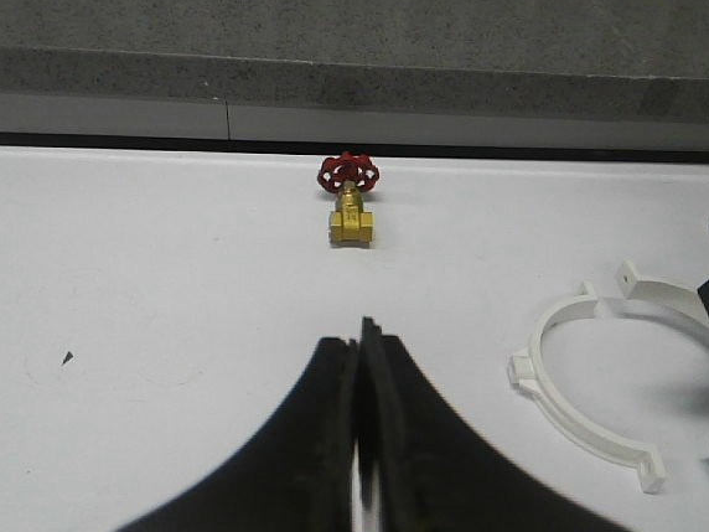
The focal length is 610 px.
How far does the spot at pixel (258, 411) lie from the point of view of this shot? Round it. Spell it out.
thirty-eight centimetres

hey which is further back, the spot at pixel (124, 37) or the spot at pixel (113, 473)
the spot at pixel (124, 37)

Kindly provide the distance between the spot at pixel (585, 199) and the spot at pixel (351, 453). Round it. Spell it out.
fifty-two centimetres

